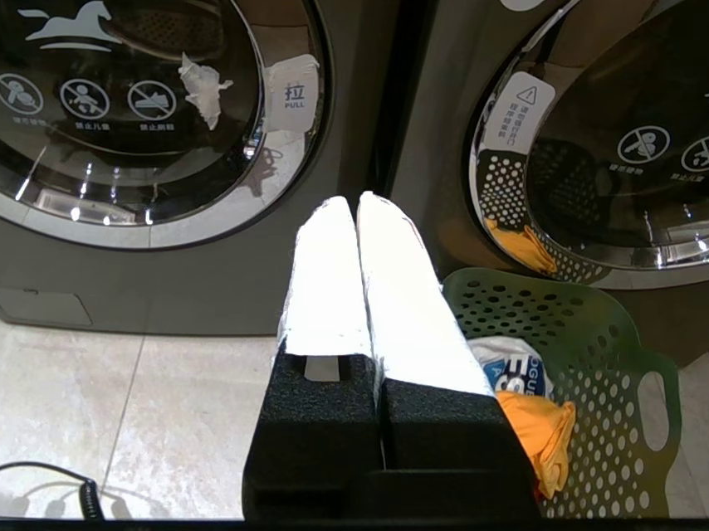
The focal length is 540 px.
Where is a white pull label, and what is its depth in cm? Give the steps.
Pixel: (527, 96)
Opposite edges: (501, 150), (535, 77)
Span in the image = √((535 - 501)² + (150 - 77)²) = 81 px
Actual span ≈ 9.1 cm
Depth = focal length · actual span / span in the image = 540 · 9.1 / 81 = 60.7 cm
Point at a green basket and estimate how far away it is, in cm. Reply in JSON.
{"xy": [564, 316], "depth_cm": 84.8}
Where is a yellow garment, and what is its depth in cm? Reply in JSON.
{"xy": [542, 420], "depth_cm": 82.1}
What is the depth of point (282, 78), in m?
0.593
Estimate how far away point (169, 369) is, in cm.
100.4
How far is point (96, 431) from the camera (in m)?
0.924
